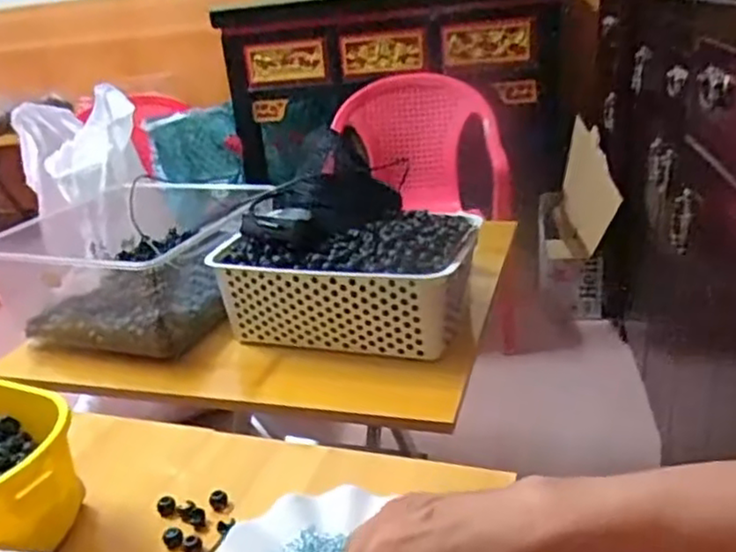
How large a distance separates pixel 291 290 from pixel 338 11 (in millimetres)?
1265

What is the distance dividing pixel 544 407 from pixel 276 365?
3.349 feet

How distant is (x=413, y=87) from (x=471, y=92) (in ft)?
0.518

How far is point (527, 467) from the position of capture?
1653 mm

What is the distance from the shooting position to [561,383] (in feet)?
5.382

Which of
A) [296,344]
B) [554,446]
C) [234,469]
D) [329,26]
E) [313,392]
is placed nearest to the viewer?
[234,469]

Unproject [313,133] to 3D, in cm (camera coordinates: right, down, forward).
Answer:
(-16.2, -42.6, 203.9)

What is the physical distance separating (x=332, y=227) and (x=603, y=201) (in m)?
1.160

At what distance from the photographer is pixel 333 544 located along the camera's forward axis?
0.509 meters

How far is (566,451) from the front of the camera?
1.643 meters

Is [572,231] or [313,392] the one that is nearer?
[313,392]

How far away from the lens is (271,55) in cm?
188.6

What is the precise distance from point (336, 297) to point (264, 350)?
12.5 centimetres

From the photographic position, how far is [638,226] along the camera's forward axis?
1712mm

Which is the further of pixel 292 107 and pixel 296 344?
pixel 292 107

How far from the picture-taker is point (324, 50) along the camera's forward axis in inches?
73.37

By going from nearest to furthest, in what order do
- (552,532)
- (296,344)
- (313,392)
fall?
(552,532), (313,392), (296,344)

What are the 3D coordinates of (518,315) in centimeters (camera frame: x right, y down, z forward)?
(39.7, 10.5, 180.9)

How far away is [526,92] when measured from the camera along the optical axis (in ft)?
5.999

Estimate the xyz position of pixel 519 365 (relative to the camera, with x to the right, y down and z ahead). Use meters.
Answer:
(0.368, 0.218, 1.665)

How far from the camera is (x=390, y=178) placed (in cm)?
198.5

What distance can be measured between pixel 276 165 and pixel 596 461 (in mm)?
1223

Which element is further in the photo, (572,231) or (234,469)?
(572,231)
